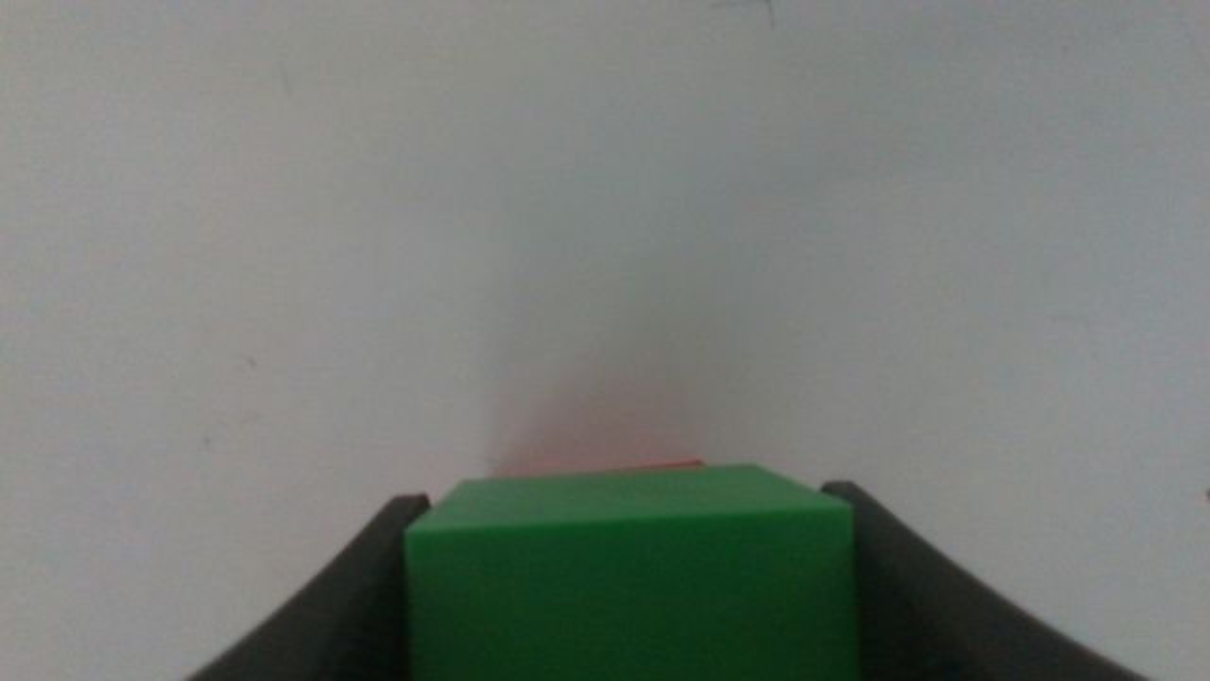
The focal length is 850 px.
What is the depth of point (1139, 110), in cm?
20.0
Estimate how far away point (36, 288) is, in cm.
19.0
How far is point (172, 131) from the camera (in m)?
0.194
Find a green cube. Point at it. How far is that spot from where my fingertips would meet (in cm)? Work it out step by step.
Where the fingertips would meet: at (641, 550), depth ≈ 11.9 cm
Green cube: at (636, 576), depth ≈ 10.0 cm
Ahead = object depth − fingertip depth = 10.0 − 11.9 = -1.9 cm
Right of the fingertips ≈ -0.1 cm
Down from the fingertips ≈ -0.2 cm
Straight-line distance = √(ahead² + right² + down²) = √((-1.9)² + (-0.1)² + (-0.2)²) = 1.9 cm
